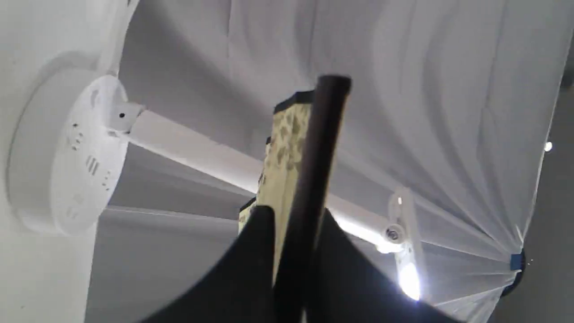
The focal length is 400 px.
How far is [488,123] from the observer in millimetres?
1316

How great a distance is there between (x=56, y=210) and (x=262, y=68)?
94.1 centimetres

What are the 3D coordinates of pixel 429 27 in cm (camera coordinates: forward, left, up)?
(123.8, -44.9, 33.7)

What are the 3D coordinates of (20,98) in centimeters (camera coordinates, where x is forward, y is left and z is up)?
(29.6, 19.0, 2.9)

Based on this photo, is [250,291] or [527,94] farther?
[527,94]

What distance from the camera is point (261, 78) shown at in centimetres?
121.2

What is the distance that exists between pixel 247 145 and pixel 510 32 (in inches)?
35.00

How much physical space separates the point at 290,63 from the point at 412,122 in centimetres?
42.3

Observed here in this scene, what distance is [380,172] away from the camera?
4.188 ft

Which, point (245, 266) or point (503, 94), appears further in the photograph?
point (503, 94)

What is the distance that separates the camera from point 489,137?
4.348ft

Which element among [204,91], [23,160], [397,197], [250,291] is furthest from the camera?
[204,91]

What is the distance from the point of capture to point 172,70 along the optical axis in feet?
3.833

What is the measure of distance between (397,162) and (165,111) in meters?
0.725

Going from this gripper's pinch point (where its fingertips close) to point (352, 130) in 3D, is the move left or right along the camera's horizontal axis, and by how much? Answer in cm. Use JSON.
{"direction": "right", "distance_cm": 21.4}

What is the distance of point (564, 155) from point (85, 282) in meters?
2.910

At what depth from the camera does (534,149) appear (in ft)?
4.478

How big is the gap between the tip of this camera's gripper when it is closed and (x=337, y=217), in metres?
0.247

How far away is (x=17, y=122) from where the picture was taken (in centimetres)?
29.8

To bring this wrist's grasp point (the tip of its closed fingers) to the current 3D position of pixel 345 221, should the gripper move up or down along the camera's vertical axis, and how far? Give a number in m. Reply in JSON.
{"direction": "down", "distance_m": 0.045}

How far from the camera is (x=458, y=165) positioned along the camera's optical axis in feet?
4.327

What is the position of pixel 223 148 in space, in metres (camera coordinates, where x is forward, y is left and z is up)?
(0.385, 0.056, -0.010)

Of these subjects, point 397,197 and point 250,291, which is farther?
point 397,197

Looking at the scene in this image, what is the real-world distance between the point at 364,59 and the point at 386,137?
0.251 metres

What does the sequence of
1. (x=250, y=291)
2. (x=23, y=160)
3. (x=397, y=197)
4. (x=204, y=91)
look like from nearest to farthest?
(x=250, y=291) → (x=23, y=160) → (x=397, y=197) → (x=204, y=91)

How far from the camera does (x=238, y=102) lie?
1.204 metres

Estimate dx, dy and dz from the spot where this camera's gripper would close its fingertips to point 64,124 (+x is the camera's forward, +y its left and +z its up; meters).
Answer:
(0.183, 0.165, 0.039)
